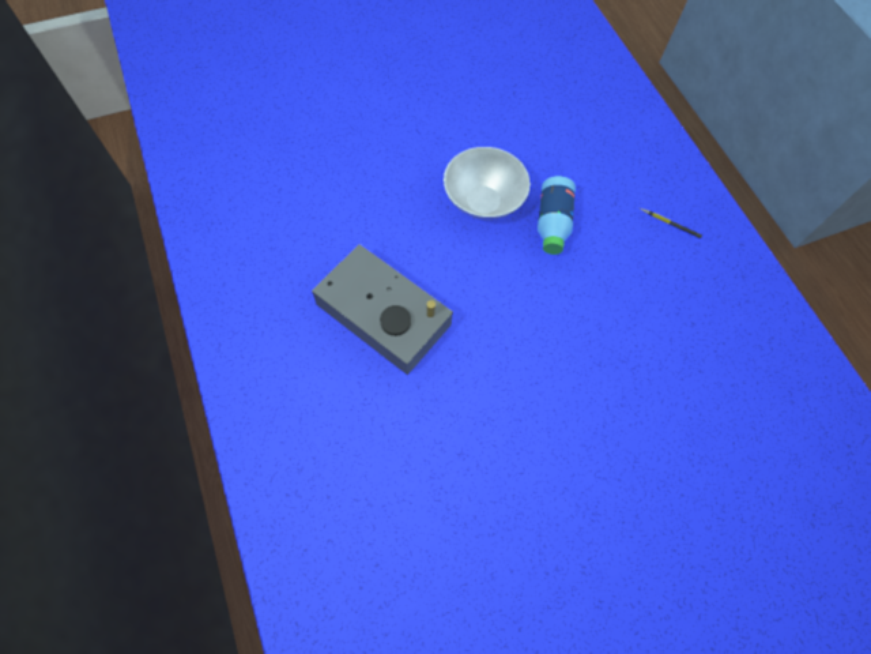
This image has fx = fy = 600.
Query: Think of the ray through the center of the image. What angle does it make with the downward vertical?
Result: Roughly 25 deg.
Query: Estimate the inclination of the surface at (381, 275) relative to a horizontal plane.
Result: Roughly 0 deg.
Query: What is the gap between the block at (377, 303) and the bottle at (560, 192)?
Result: Roughly 17.6 cm.
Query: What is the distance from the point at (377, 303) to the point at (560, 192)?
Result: Roughly 31.9 cm.
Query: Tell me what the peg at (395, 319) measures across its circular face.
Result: Roughly 4.1 cm.
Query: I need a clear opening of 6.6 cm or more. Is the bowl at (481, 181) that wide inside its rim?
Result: Yep.
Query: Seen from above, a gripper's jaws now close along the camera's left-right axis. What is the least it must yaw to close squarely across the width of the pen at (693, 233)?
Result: Roughly 65 deg.
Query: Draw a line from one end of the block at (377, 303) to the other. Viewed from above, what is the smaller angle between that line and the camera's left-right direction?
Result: Roughly 38 deg.
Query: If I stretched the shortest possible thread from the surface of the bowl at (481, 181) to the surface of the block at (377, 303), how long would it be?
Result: Roughly 13.7 cm.
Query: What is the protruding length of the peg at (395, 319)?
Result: Roughly 0.9 cm.
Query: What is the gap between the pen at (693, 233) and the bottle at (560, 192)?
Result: Roughly 10.6 cm.
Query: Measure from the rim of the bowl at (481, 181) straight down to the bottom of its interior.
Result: Roughly 4.6 cm.
